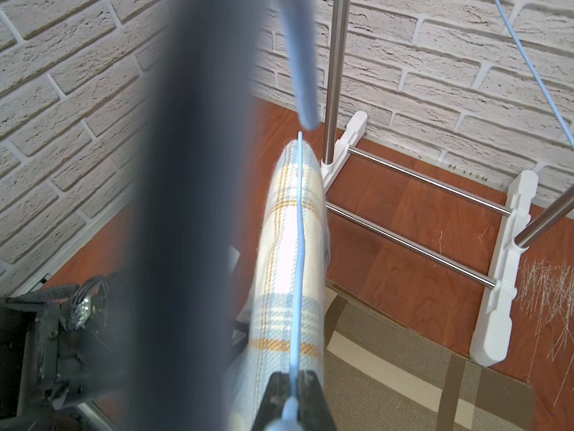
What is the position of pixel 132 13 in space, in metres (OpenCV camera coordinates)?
(-0.297, -0.362, 0.585)

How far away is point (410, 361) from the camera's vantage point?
1.489ft

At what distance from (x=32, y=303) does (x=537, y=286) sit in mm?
703

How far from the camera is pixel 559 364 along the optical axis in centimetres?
44.0

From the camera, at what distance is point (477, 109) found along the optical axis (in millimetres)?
575

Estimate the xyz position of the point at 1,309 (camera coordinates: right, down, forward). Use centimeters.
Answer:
(-19.7, 6.1, 20.8)

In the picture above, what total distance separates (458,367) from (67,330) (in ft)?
1.657

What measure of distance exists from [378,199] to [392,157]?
122 millimetres

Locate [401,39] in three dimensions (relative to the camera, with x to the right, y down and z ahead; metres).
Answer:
(0.223, -0.317, 0.571)

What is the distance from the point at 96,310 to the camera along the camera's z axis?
0.182 meters

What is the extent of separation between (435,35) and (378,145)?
0.775 feet

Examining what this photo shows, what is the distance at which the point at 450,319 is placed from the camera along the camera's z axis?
488mm

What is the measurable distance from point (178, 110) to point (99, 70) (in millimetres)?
612

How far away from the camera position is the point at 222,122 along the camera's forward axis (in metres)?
0.106

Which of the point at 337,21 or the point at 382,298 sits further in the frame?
the point at 382,298

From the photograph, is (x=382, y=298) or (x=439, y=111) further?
(x=439, y=111)

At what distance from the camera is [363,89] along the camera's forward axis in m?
0.682

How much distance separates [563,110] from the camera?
499 mm

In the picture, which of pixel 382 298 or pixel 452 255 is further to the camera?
pixel 452 255

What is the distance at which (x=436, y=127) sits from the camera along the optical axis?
2.116 ft

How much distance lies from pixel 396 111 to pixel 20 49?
2.268 ft

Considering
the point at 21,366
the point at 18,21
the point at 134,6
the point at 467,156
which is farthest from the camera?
the point at 467,156

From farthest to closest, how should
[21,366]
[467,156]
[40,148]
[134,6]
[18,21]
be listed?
[467,156], [134,6], [40,148], [18,21], [21,366]
